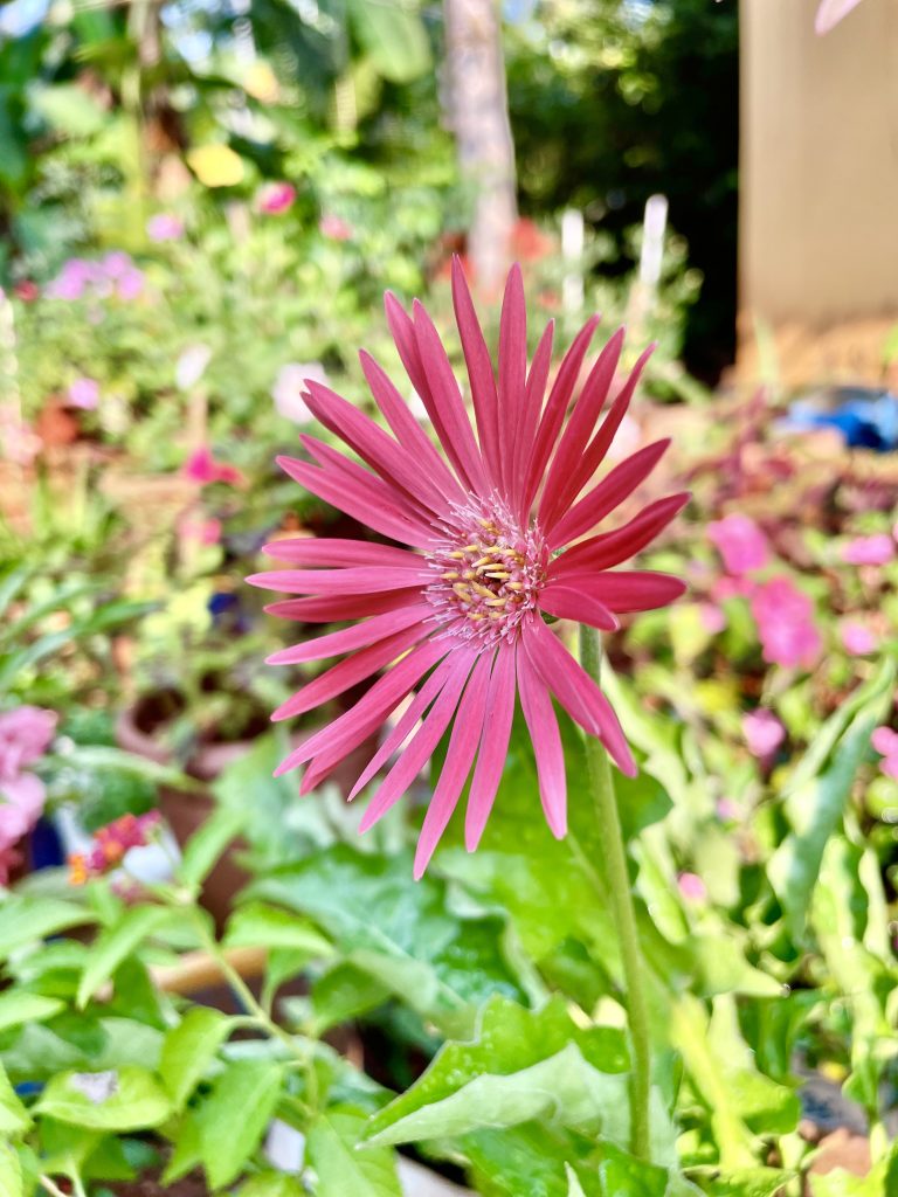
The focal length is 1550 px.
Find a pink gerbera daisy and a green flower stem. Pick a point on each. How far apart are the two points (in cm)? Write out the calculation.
Pink gerbera daisy: pixel (469, 562), depth ≈ 24.6 cm
Green flower stem: pixel (622, 915), depth ≈ 24.0 cm
Gap in the image plane ≈ 6.0 cm
Depth gap = 24.6 − 24.0 = 0.6 cm
Distance = √(gap in the image plane² + depth gap²) = √(6.0² + 0.6²) = 6.0 cm
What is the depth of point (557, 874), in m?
0.316
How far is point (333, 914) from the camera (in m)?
0.344
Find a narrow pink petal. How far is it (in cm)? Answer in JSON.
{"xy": [479, 371], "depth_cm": 22.9}
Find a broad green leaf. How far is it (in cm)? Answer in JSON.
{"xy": [398, 931], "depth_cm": 34.6}
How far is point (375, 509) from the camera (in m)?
0.243
